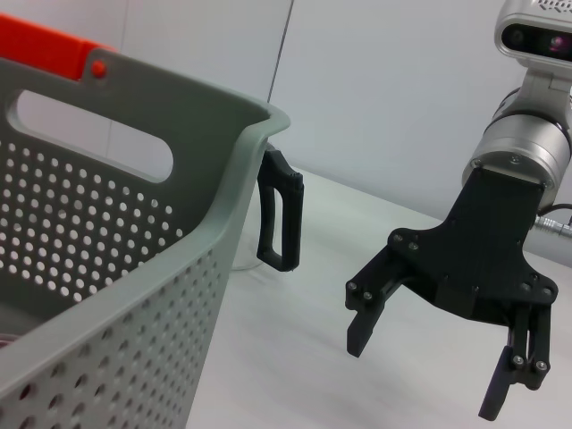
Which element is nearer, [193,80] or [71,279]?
[193,80]

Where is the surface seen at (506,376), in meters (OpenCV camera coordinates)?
(0.126, 0.088, 0.306)

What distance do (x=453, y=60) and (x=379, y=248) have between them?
31.9 cm

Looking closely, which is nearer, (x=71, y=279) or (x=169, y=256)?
(x=169, y=256)

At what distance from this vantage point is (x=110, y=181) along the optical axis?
0.321 meters

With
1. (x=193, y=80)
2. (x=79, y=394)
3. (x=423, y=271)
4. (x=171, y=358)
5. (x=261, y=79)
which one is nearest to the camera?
(x=79, y=394)

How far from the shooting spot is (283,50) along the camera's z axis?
0.856 meters

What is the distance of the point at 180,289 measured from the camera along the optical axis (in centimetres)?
20.3

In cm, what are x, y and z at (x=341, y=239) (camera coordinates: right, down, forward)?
(7.4, 2.6, 65.6)

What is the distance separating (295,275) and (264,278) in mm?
36

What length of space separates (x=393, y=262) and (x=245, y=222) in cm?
28.8

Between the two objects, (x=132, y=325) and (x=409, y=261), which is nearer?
(x=132, y=325)

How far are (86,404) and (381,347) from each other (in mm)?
333

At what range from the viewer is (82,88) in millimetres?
311

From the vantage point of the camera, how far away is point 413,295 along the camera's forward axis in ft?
1.849

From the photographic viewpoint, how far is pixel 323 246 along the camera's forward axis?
622 mm

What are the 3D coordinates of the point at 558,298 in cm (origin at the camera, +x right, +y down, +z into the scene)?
(33.3, 9.7, 66.0)

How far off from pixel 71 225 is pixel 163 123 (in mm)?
93

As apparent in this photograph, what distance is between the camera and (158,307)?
188 mm

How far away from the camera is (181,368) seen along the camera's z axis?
24.4 cm

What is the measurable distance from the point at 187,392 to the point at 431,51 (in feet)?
2.197

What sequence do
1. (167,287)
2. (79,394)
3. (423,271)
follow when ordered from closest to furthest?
(79,394)
(167,287)
(423,271)

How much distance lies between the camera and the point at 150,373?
8.01 inches
